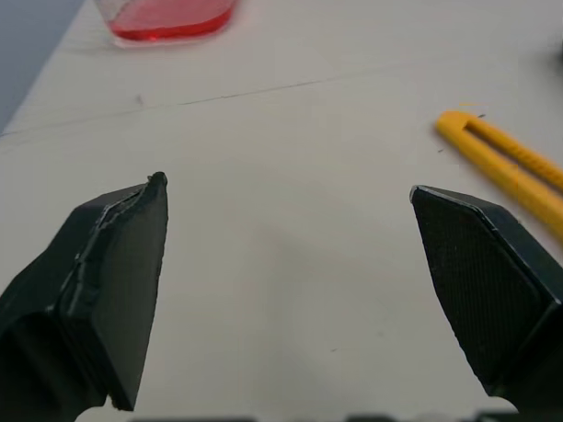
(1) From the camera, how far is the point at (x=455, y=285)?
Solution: 3.1 inches
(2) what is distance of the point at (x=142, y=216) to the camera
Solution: 3.0 inches
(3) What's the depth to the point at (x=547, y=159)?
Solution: 8.6 inches
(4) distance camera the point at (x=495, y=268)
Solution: 2.6 inches
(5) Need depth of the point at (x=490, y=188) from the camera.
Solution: 8.2 inches
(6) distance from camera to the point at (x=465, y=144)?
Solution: 8.9 inches
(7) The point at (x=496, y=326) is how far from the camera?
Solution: 2.6 inches
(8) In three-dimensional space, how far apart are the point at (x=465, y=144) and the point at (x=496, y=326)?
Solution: 7.4 inches
